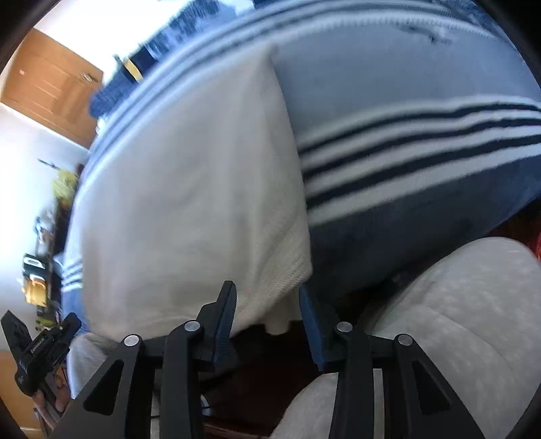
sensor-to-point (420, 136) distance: 12.3 centimetres
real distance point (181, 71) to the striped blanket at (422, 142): 49.4 centimetres
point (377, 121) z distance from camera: 14.1 centimetres
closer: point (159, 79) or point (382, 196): Point (382, 196)
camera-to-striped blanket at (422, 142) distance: 12.2 centimetres
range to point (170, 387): 4.1 centimetres
